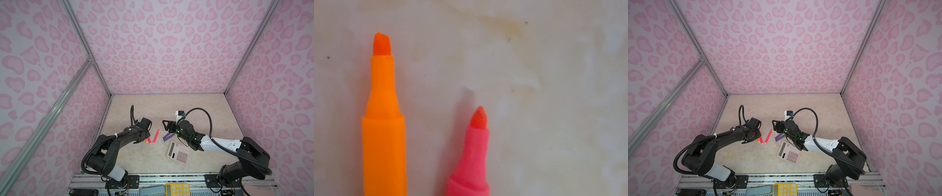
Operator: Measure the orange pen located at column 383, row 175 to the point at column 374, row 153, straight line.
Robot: 7 mm
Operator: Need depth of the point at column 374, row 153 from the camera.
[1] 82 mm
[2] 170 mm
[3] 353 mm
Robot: [1] 82 mm
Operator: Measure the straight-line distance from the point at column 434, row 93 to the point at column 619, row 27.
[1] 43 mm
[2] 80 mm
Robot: [2] 80 mm
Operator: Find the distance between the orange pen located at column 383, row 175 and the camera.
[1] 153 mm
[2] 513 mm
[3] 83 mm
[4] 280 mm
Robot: [3] 83 mm
